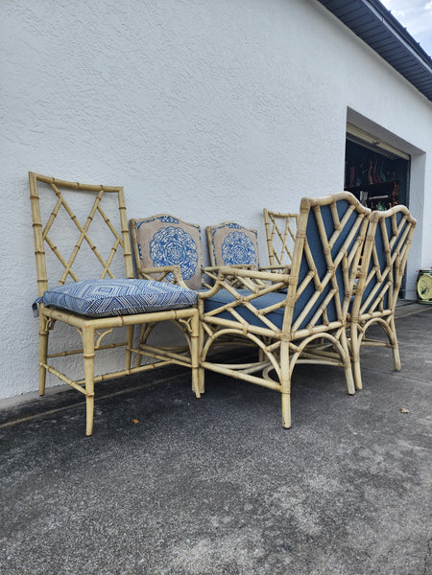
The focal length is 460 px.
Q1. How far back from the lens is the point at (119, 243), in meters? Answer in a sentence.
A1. In camera coordinates, the point at (119, 243) has a depth of 2.07 m.

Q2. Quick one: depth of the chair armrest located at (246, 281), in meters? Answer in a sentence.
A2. The distance from the camera to the chair armrest located at (246, 281) is 1.66 m.

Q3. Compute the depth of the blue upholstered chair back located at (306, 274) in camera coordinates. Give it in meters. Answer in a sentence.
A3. Looking through the camera, the blue upholstered chair back located at (306, 274) is about 1.58 m away.

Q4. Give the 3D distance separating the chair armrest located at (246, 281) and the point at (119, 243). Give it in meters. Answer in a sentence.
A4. The chair armrest located at (246, 281) and the point at (119, 243) sit about 0.70 m from each other.

